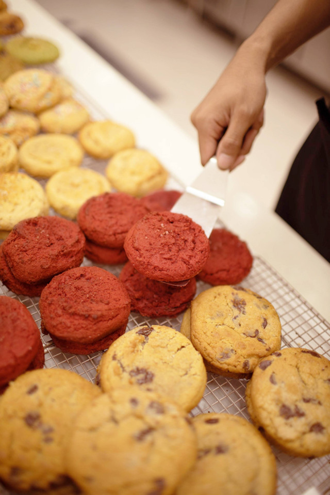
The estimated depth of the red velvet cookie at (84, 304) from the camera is 20 inches.
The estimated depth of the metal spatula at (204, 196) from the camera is 24 inches.
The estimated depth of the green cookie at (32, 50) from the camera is 34 inches.
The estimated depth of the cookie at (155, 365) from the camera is 19 inches.
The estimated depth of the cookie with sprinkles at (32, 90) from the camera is 30 inches.
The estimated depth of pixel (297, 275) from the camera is 27 inches.
